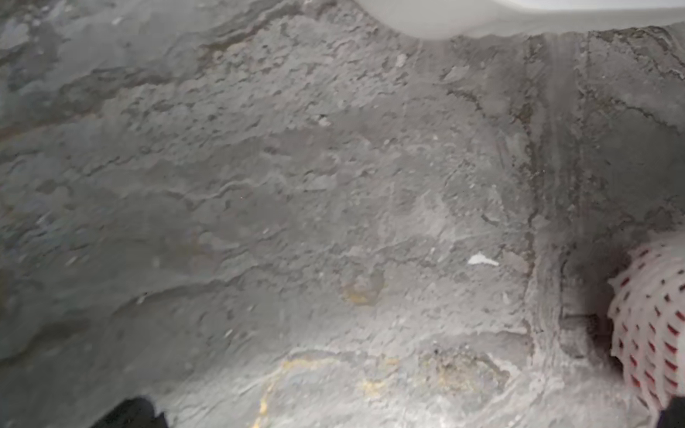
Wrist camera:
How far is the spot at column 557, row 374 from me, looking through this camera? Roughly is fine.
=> Roughly 21cm
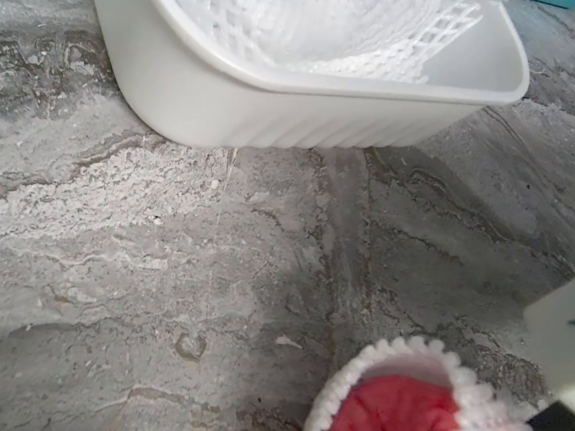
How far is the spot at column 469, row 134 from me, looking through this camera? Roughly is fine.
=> Roughly 40cm
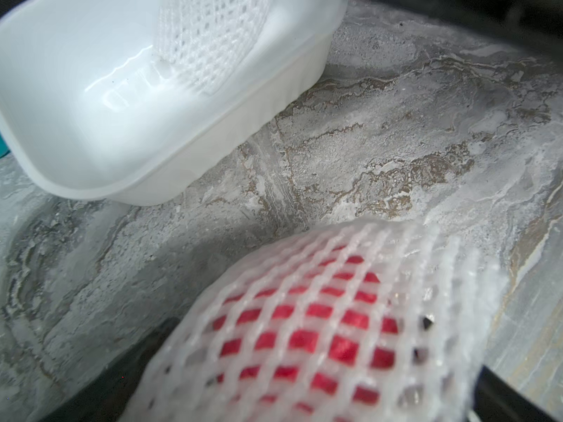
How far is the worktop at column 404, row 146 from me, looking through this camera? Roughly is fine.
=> Roughly 20cm
